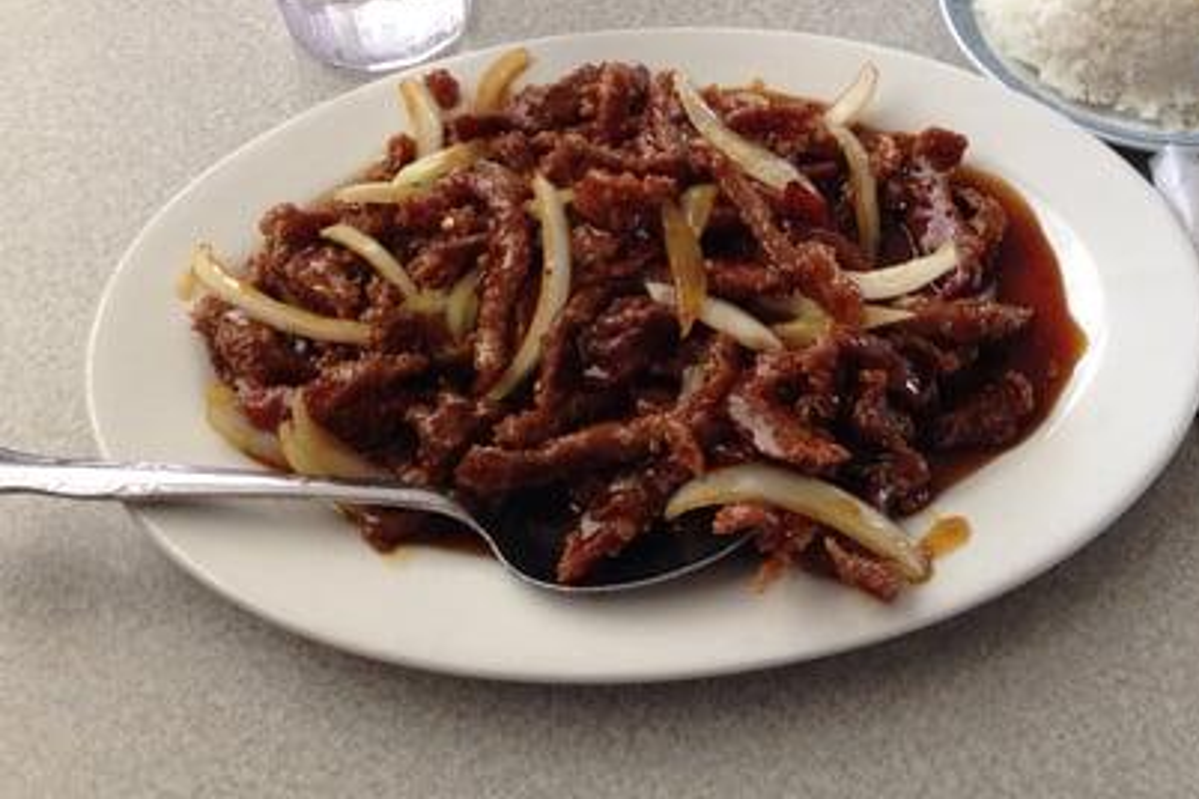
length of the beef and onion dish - 24.0 centimeters
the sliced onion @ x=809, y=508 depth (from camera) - 59.5 centimeters
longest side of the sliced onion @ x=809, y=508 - 6.5 centimeters
